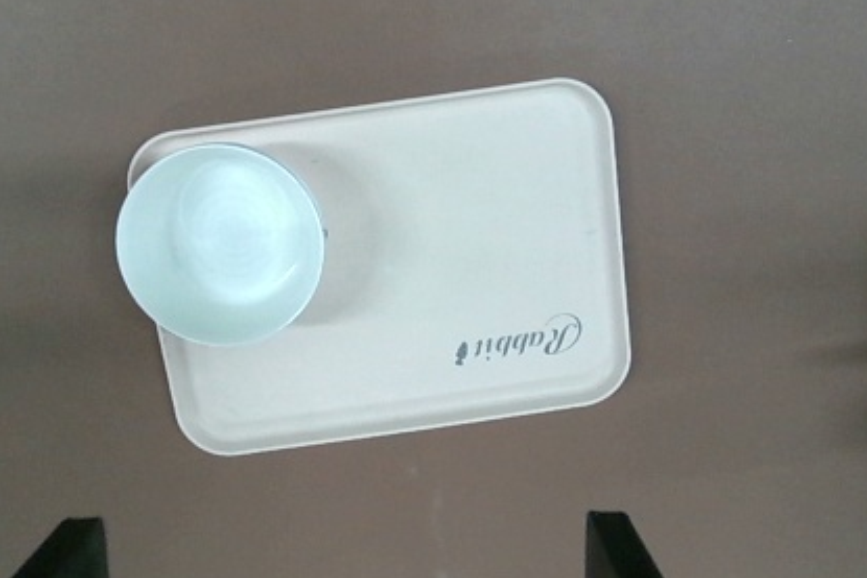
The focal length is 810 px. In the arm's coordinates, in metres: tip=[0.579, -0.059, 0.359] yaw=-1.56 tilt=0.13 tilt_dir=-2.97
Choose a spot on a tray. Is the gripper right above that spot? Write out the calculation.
Tray: at (479, 278)
Going straight down, the gripper lands at: (372, 196)
Error right in the picture: about 0.069 m
Error up in the picture: about -0.057 m
Picture right, in the arm's axes = (cos(yaw), sin(yaw)) = (cos(-1.56), sin(-1.56)) = (0.011, -1.000)
Picture up, in the arm's axes = (-sin(yaw), cos(yaw)) = (1.000, 0.011)
Move = error right * picture right + error up * picture up = 0.069 * (0.011, -1.000) + (-0.057) * (1.000, 0.011) = (-0.056, -0.070) m
New position = tip + move = (0.579, -0.059) + (-0.056, -0.070) = (0.523, -0.129) m
Length of the move = sqrt((-0.056)^2 + (-0.070)^2) = 0.090 m
Lined up (within 0.02 m)? 0.090 >= 0.02, so no
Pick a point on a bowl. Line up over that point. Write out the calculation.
Bowl: at (218, 245)
Going straight down, the gripper lands at: (372, 196)
Error right in the picture: about -0.097 m
Error up in the picture: about -0.026 m
Picture right, in the arm's axes = (cos(yaw), sin(yaw)) = (cos(-1.56), sin(-1.56)) = (0.011, -1.000)
Picture up, in the arm's axes = (-sin(yaw), cos(yaw)) = (1.000, 0.011)
Move = error right * picture right + error up * picture up = -0.097 * (0.011, -1.000) + (-0.026) * (1.000, 0.011) = (-0.027, 0.097) m
New position = tip + move = (0.579, -0.059) + (-0.027, 0.097) = (0.552, 0.038) m
Length of the move = sqrt((-0.027)^2 + 0.097^2) = 0.101 m
Lined up before the move (within 0.02 m)? 0.101 >= 0.02, so no
